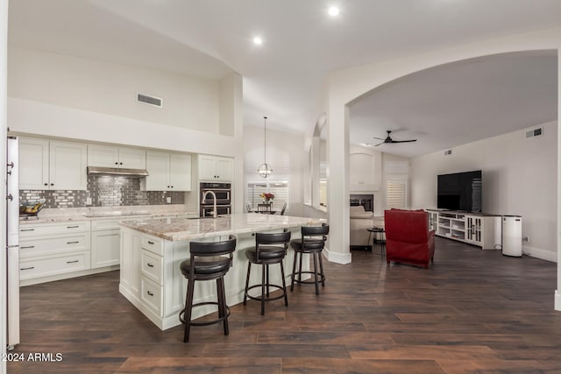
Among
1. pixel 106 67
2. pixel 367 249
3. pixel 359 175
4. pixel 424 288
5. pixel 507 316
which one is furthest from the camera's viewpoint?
pixel 359 175

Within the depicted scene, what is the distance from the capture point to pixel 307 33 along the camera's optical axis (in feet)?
12.8

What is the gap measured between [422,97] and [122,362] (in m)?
5.88

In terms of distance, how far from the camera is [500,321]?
279 cm

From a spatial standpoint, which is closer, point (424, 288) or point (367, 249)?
point (424, 288)

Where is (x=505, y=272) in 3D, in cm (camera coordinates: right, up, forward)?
(363, -139, 449)

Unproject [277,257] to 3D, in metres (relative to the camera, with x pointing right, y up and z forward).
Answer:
(-0.03, -0.76, 3.01)

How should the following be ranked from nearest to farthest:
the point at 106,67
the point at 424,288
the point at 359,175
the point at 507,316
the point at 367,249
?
the point at 507,316
the point at 424,288
the point at 106,67
the point at 367,249
the point at 359,175

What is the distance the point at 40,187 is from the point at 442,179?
9.39 metres

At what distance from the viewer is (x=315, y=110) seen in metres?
7.53

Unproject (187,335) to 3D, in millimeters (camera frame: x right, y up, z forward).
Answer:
(-803, -1274, 2393)

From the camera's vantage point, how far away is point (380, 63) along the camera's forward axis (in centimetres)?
458

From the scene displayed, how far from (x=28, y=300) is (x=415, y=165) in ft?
36.8

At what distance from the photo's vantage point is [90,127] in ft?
14.2

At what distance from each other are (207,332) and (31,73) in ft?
15.1

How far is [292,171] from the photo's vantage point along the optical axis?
10984mm

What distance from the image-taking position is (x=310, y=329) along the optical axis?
8.50ft

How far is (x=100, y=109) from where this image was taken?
4.75m

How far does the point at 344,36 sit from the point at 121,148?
4108 millimetres

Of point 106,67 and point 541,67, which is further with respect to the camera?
point 106,67

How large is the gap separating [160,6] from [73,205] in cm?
345

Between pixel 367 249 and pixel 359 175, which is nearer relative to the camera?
pixel 367 249

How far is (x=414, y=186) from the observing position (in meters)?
10.7
